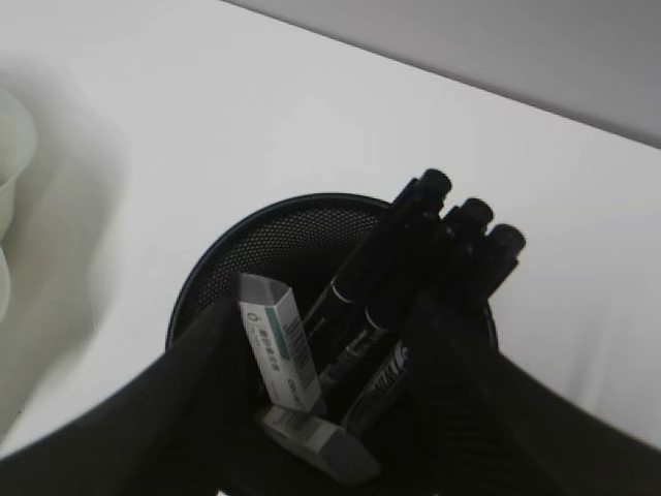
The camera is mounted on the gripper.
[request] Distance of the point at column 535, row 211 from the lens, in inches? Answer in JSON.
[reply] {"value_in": 9.4}
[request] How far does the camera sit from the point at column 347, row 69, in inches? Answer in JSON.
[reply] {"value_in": 10.6}
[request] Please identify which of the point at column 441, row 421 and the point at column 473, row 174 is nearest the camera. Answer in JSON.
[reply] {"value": "point at column 441, row 421"}
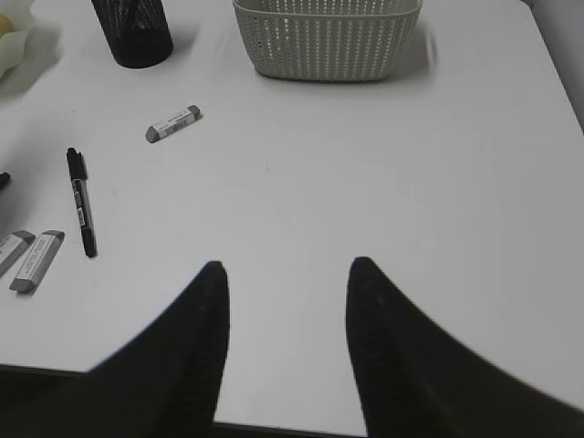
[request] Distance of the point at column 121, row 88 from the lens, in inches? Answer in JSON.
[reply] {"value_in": 21.3}
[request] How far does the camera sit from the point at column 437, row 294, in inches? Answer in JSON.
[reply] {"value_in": 14.2}
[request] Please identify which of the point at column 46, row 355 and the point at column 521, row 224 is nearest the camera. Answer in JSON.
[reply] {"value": "point at column 46, row 355"}
